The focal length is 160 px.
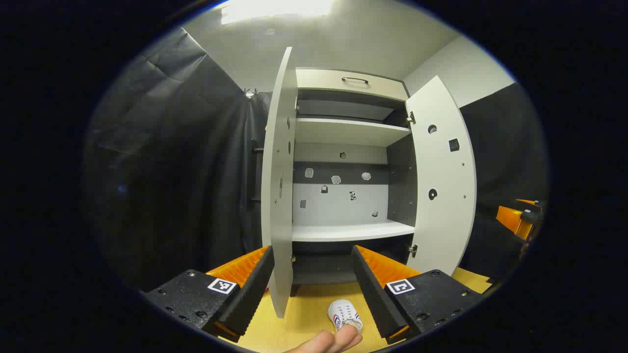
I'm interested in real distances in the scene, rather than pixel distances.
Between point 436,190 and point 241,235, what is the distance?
3.537 ft

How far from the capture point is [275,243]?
228 millimetres

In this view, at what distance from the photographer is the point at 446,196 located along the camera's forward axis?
0.320 meters

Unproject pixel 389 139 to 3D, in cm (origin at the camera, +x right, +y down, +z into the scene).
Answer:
(35.0, -19.7, 63.8)

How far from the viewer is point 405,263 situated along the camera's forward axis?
17.41 inches

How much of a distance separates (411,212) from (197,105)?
1075 mm

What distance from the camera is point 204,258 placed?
548 mm

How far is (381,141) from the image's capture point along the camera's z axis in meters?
0.679

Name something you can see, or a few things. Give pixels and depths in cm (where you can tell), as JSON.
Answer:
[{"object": "light wooden tabletop", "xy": [304, 309]}, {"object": "shoe cabinet", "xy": [343, 147], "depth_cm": 74.6}, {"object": "small white shoe", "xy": [344, 315]}]

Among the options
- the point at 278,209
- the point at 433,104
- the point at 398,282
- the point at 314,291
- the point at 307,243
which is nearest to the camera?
the point at 398,282

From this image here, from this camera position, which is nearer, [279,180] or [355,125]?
[279,180]

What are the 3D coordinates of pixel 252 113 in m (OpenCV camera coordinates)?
(-0.459, -0.552, 1.027)

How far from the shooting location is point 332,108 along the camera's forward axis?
684 mm

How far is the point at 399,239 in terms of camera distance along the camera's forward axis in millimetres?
542

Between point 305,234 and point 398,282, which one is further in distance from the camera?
point 305,234

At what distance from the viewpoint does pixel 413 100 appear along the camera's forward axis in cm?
46.0

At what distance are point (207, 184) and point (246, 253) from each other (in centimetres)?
59.4

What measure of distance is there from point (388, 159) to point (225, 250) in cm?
107.3
